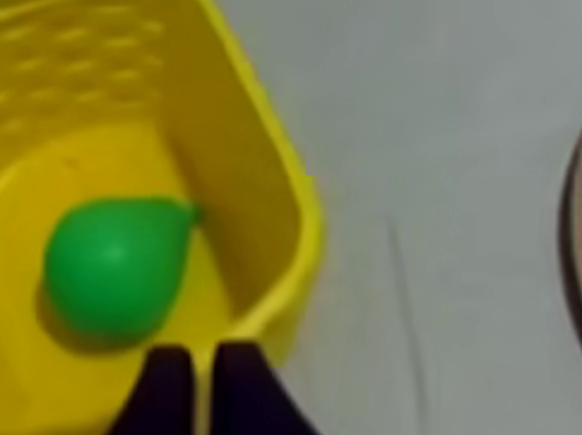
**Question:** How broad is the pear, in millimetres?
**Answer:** 68

